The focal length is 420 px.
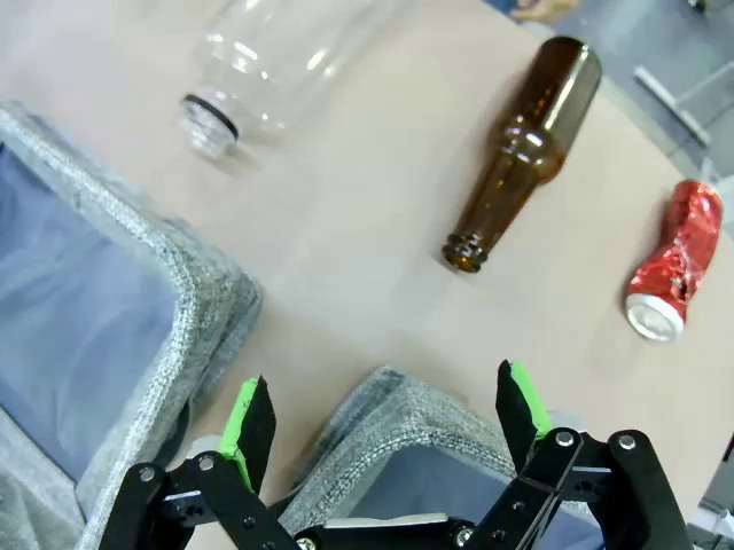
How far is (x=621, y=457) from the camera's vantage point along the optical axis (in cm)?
8.1

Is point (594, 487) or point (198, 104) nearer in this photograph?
point (594, 487)

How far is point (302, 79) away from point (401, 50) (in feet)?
0.235

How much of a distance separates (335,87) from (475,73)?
0.325 ft

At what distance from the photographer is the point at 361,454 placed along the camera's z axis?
0.448 feet

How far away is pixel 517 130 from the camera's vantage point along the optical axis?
23.6cm

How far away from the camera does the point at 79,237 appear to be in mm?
208

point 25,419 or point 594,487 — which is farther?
point 25,419

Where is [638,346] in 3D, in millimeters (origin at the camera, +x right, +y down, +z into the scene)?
(192, 46, 256)

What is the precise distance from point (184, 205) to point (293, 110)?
0.087m

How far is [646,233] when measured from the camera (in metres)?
0.268

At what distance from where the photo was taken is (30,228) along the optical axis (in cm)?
20.1

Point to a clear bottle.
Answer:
(264,57)

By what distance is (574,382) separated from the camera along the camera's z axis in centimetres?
24.6

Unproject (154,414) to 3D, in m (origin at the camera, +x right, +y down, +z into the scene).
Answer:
(-0.075, 0.045, 0.124)

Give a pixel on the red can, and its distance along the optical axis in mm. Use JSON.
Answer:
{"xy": [676, 261], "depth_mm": 245}

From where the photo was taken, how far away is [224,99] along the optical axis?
0.759 ft

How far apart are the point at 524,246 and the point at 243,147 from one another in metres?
0.183

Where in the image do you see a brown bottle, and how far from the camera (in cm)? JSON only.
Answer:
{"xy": [523, 156], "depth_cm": 23.3}
